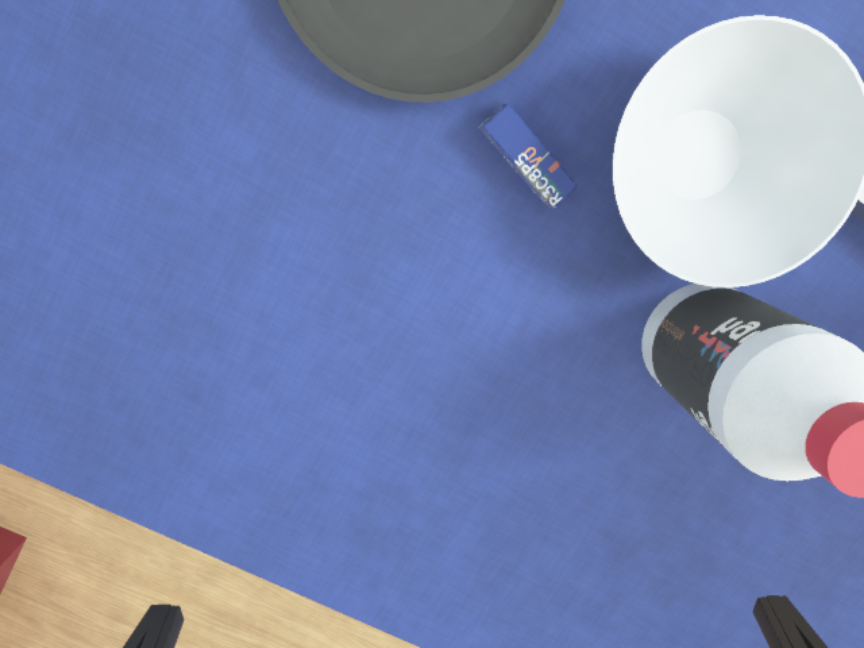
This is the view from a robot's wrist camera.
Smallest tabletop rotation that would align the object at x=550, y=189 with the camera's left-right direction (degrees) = 47
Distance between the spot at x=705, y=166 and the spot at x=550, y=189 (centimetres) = 8.1
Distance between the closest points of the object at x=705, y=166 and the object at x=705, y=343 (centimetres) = 0.9
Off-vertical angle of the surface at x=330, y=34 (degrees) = 62
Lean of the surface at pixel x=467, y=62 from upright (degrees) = 66
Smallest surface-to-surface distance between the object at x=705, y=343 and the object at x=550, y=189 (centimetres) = 7.9
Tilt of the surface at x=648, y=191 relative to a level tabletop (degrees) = 47
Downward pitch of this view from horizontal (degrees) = 74
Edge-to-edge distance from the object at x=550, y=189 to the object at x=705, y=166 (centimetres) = 2.1
